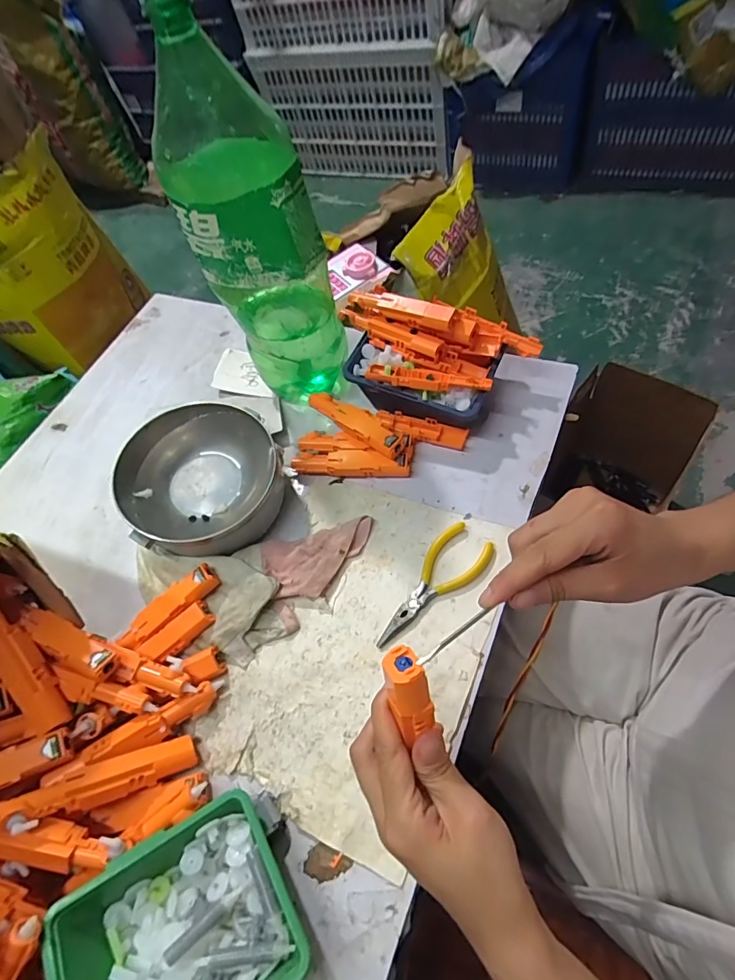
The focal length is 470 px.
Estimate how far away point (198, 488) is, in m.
0.43
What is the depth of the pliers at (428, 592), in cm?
40.8
